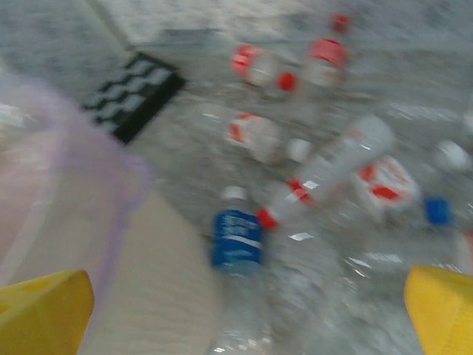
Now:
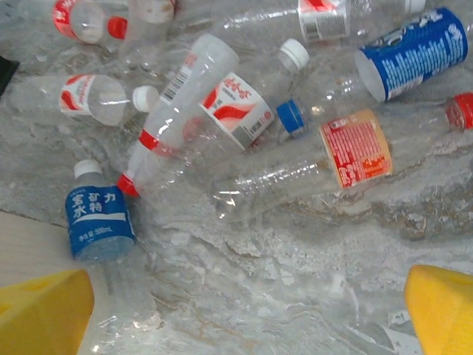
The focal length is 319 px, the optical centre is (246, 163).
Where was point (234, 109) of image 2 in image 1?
[388, 190]
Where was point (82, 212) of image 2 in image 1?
[230, 232]
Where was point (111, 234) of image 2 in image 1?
[250, 259]
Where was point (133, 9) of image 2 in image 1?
[307, 72]
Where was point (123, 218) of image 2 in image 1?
[259, 247]
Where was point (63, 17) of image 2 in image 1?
[244, 61]
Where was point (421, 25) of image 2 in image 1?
out of view
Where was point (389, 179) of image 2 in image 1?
out of view
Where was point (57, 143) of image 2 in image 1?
[205, 159]
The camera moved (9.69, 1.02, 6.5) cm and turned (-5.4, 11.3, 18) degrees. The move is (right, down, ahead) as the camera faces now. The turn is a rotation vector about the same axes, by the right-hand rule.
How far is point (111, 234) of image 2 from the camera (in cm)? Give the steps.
Match in image 1: (250, 259)
Lens distortion: small
With the camera's turn undone = (250, 259) rotated by (5.4, -11.3, -18) degrees = (213, 232)
Shift in x = 213 - 111 = 102 px
Pixels from centre = 213 - 246 = -33 px
Depth = (focal length · move right - pixels from centre · move ahead) / shift = (319 · 9.69 - (-33) · 6.5) / 102 = (3091.11 - (-214.5)) / 102 = 3305.61 / 102 = 32.4 cm
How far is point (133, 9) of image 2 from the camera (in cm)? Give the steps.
Match in image 1: (307, 72)
Lens distortion: small
With the camera's turn undone = (307, 72) rotated by (5.4, -11.3, -18) degrees = (209, 35)
Shift in x = 209 - 133 = 76 px
Pixels from centre = 209 - 246 = -37 px
Depth = (focal length · move right - pixels from centre · move ahead) / shift = (319 · 9.69 - (-37) · 6.5) / 76 = (3091.11 - (-240.5)) / 76 = 3331.61 / 76 = 43.8 cm
